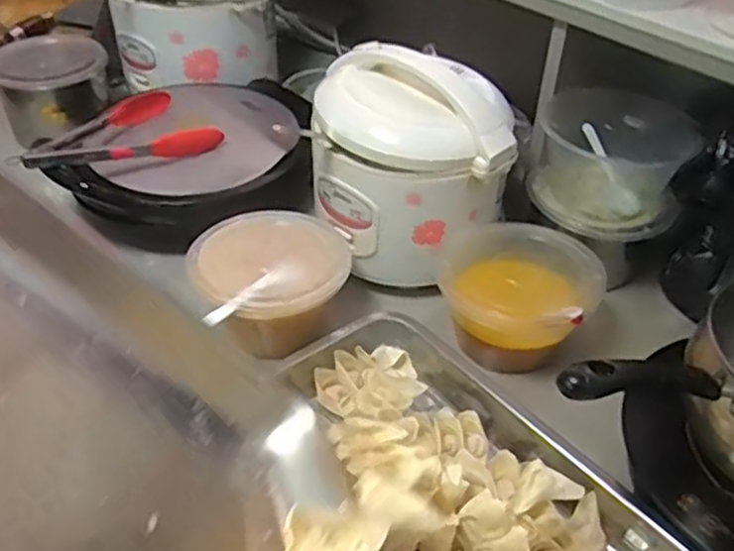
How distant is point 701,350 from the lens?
60.2 centimetres

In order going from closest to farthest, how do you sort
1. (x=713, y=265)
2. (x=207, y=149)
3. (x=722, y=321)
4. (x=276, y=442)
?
(x=276, y=442) < (x=722, y=321) < (x=713, y=265) < (x=207, y=149)

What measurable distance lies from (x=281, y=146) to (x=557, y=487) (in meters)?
0.546

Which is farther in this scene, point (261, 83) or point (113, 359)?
point (261, 83)

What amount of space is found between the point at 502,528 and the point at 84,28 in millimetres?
1049

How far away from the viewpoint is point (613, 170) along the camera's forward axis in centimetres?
78.2

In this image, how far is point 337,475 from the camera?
54.1 centimetres

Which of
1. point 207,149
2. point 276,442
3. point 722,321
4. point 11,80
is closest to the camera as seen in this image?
point 276,442

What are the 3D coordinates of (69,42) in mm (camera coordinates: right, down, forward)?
(-462, -363, 1108)

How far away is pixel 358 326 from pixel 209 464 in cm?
27.5

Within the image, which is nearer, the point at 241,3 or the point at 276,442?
the point at 276,442

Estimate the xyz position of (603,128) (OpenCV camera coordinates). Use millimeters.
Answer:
(283, -176, 854)

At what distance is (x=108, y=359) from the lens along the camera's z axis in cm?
48.1

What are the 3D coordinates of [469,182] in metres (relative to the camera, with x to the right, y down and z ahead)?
(0.109, -0.098, 0.756)

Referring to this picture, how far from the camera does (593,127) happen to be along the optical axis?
2.780 ft

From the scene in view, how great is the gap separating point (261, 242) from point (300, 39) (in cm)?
78.3

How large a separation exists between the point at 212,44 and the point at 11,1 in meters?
0.474

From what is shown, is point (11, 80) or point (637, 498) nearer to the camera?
point (637, 498)

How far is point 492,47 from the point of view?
4.381 feet

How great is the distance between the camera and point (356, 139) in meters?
0.768

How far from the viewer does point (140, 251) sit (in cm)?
90.7

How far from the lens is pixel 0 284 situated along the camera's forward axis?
0.431 metres

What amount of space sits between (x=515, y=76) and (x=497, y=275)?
2.238ft
